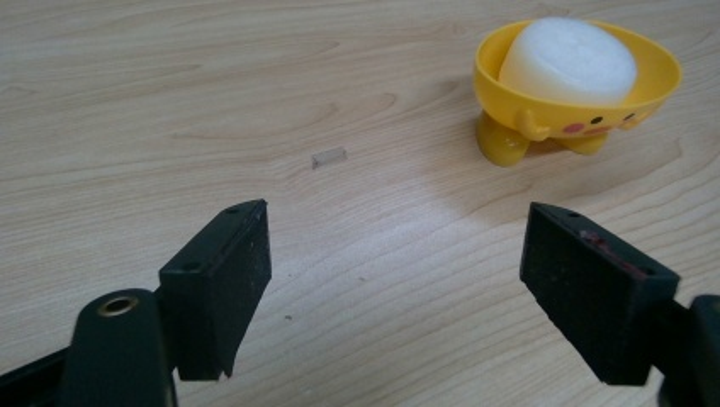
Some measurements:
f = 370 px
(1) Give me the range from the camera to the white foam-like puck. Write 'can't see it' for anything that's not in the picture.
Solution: 18.5 centimetres
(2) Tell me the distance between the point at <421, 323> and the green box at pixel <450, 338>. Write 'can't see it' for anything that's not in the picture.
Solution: can't see it
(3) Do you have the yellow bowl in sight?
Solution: Yes
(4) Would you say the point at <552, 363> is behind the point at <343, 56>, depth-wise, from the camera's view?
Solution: No
